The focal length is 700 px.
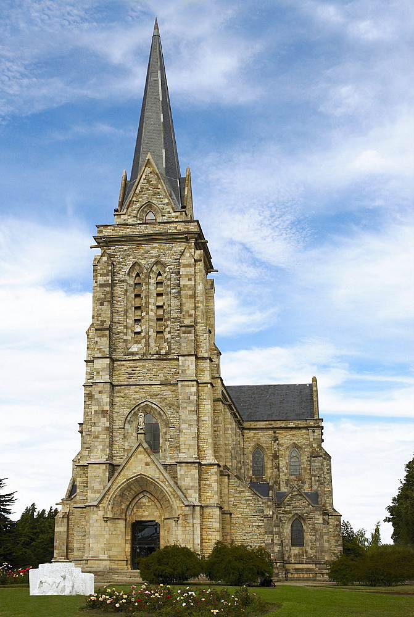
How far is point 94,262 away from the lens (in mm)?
39094

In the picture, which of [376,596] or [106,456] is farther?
[106,456]

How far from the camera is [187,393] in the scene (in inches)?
1410

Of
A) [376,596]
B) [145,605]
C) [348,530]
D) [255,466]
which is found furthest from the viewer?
[348,530]

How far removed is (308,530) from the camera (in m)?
46.1

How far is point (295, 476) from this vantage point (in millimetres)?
53000

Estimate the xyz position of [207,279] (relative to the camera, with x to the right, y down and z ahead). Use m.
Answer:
(0.00, -1.85, 43.88)

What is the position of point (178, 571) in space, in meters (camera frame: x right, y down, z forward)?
(-1.13, 10.21, 27.03)

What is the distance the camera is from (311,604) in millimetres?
19562

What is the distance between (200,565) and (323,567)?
1831 cm

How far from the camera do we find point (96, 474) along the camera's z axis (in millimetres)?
34812

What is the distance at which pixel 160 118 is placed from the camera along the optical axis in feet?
144

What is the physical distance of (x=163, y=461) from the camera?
35406mm

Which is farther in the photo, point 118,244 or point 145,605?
point 118,244

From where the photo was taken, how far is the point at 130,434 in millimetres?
36156

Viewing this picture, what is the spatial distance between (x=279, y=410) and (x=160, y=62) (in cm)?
2760

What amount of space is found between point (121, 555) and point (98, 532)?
161 centimetres

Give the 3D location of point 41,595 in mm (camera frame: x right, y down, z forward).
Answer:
(-4877, 8454, 20547)

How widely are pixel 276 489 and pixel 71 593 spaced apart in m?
31.9

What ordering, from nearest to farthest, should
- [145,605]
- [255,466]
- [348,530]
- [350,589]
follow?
[145,605], [350,589], [255,466], [348,530]

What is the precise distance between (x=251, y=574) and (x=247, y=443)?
27067 millimetres

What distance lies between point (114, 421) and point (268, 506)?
10.00m

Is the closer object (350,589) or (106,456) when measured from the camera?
(350,589)
